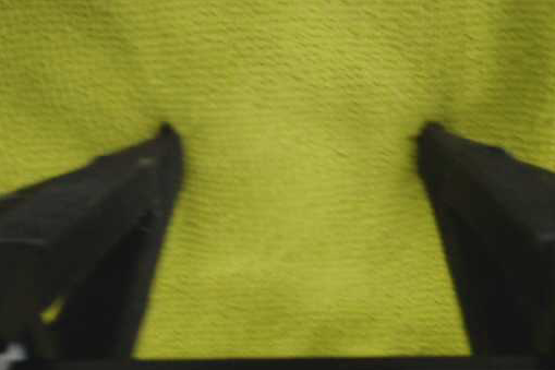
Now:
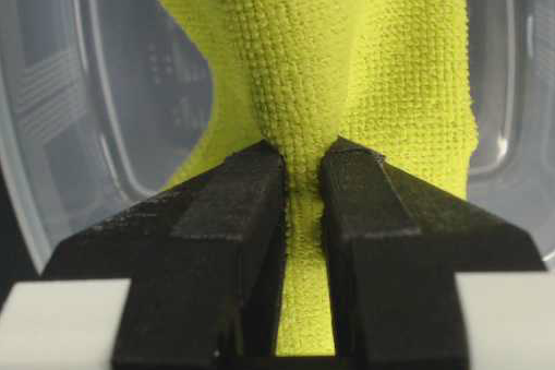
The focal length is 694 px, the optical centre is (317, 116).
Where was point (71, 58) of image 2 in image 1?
out of view
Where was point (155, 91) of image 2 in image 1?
out of view
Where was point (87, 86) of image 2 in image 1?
out of view
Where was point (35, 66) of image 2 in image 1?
out of view
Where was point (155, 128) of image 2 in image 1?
out of view
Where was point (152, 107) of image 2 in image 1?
out of view
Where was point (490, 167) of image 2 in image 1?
out of view
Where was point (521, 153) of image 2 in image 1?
out of view
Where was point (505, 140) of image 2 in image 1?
out of view
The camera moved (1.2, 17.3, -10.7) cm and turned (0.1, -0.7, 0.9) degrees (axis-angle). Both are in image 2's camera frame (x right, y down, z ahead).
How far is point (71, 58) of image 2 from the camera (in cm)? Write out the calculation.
Match in image 1: out of view, so can't triangulate
Estimated depth ≈ 26.2 cm
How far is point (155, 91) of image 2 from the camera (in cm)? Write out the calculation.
Match in image 1: out of view, so can't triangulate
Estimated depth ≈ 26.6 cm
